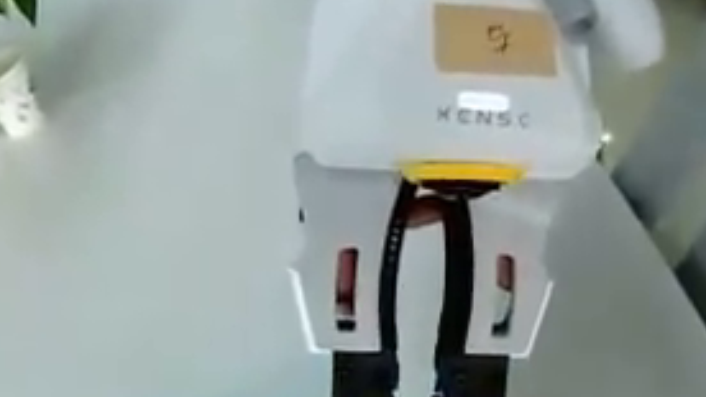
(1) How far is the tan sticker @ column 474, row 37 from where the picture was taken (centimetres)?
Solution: 10.6
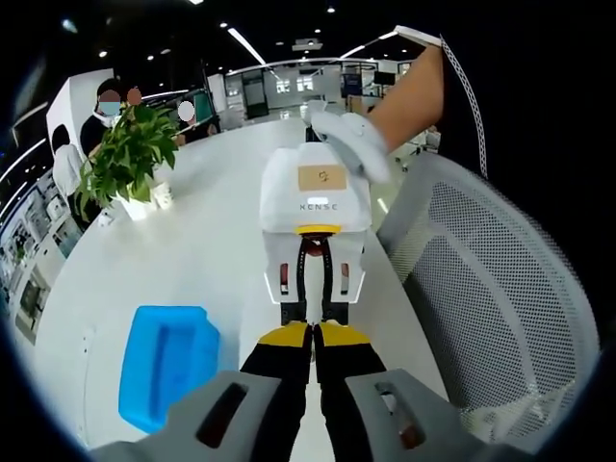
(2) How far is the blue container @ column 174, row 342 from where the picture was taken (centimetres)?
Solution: 19.9
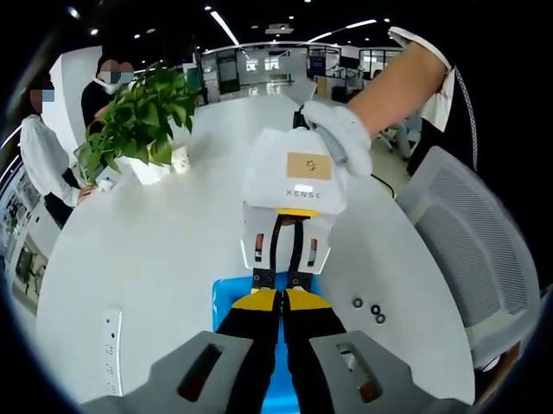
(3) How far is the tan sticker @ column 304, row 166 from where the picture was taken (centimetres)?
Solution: 10.2
